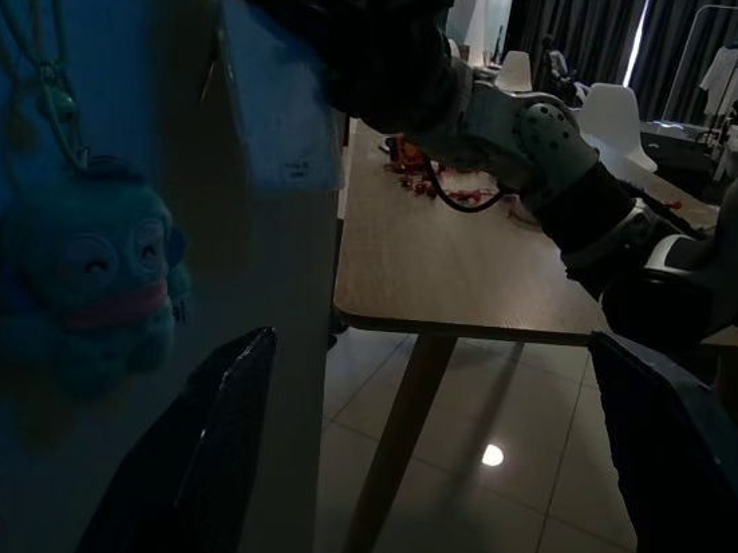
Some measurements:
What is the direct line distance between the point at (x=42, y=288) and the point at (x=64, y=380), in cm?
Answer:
4.3 cm
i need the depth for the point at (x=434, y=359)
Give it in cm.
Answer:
65.2 cm
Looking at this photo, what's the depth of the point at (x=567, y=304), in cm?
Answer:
59.1 cm
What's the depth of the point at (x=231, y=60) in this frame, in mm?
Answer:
280 mm
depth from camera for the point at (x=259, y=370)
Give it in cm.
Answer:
9.9 cm
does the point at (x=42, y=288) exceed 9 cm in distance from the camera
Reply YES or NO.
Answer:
YES
